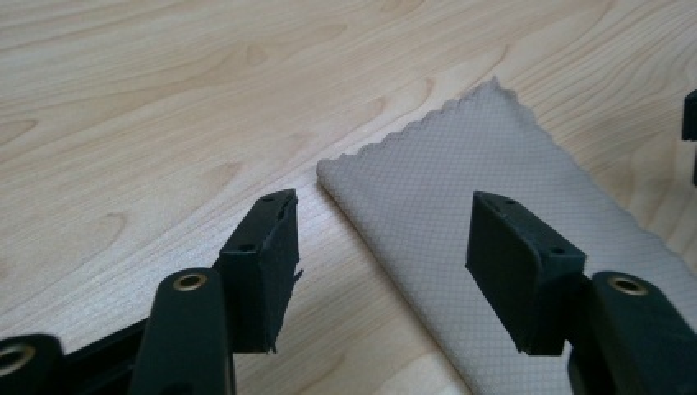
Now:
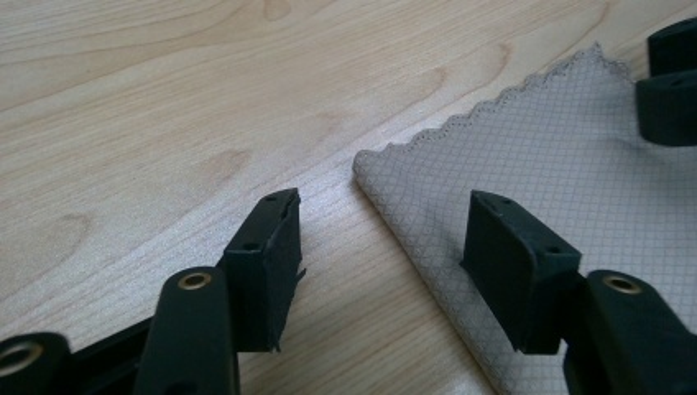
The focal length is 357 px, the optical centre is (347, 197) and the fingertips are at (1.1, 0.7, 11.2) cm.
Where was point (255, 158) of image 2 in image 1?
[245, 168]
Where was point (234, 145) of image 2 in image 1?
[229, 159]
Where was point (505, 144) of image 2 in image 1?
[430, 152]
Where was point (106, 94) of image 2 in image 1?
[130, 125]
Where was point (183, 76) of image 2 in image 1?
[188, 110]
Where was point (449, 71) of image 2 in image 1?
[388, 100]
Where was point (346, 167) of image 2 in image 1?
[311, 172]
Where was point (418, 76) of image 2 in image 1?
[364, 104]
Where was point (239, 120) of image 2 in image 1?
[232, 141]
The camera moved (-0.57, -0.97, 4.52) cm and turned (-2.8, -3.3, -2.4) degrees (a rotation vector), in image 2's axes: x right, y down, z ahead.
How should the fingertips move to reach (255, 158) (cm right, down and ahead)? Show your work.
In image 1: (245, 168)
Lens distortion: small
Without the rotation = (245, 168) rotated by (2.8, 3.3, 2.4) degrees = (268, 147)
Disparity in x = 268 - 255 = 13 px
Pixels from centre = 268 - 347 = -79 px
Depth = (focal length × move right - pixels from centre × move ahead) / disparity = (357 × (-0.57) - (-79) × 4.52) / 13 = (-203.49 - (-357.08)) / 13 = 153.59 / 13 = 11.8 cm
Right of the camera = (x - centre x) × depth / focal length = (255 - 347) × 11.8 / 357 = -3.0 cm
Down from the camera = (y - centre y) × depth / focal length = (158 - 197) × 11.8 / 357 = -1.3 cm
Offset = (right, down, depth) - fingertips = (-3.0, -1.3, 11.8) - (1.1, 0.7, 11.2) = (-4.1, -2.0, 0.6) cm
Between the fingers? maybe
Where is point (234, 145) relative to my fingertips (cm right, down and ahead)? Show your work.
In image 1: (229, 159)
Lens distortion: small
Without the rotation = (229, 159) rotated by (2.8, 3.3, 2.4) degrees = (253, 138)
Disparity in x = 253 - 234 = 19 px
Pixels from centre = 253 - 347 = -94 px
Depth = (focal length × move right - pixels from centre × move ahead) / disparity = (357 × (-0.57) - (-94) × 4.52) / 19 = (-203.49 - (-424.88)) / 19 = 221.39 / 19 = 11.7 cm
Right of the camera = (x - centre x) × depth / focal length = (234 - 347) × 11.7 / 357 = -3.7 cm
Down from the camera = (y - centre y) × depth / focal length = (145 - 197) × 11.7 / 357 = -1.7 cm
Offset = (right, down, depth) - fingertips = (-3.7, -1.7, 11.7) - (1.1, 0.7, 11.2) = (-4.8, -2.4, 0.5) cm
Between the fingers? no
